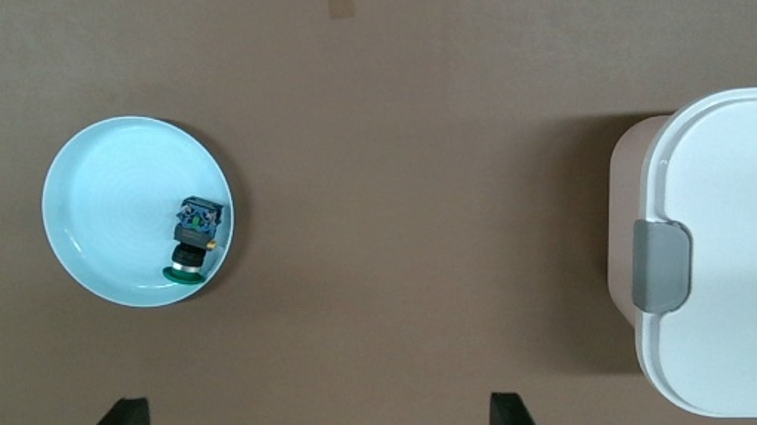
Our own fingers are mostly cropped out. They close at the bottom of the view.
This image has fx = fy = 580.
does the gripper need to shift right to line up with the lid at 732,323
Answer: Yes.
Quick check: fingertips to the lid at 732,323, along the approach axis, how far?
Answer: The lid at 732,323: 22.9 cm.
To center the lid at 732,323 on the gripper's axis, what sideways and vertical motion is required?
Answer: You'd move 26.9 cm right and 5.2 cm down.
